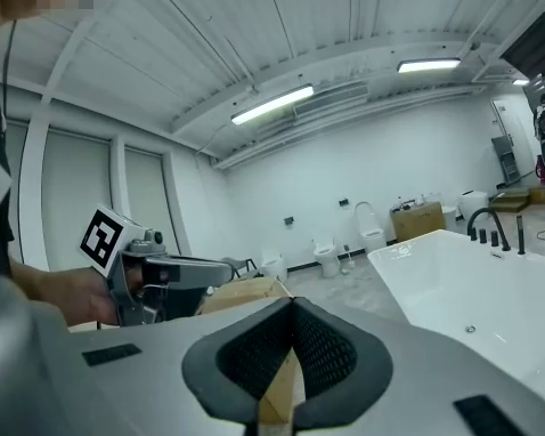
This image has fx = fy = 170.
<question>Is pixel 286,285 nearer the camera than pixel 205,160, or is it the reverse?</question>
<answer>pixel 286,285</answer>
<question>pixel 157,106 or pixel 327,190 nearer to camera</question>
<answer>pixel 157,106</answer>
<question>Measure pixel 205,160 to pixel 327,190, straight line. (Unit: meters) Roughly is fine.</question>
<answer>2.6</answer>
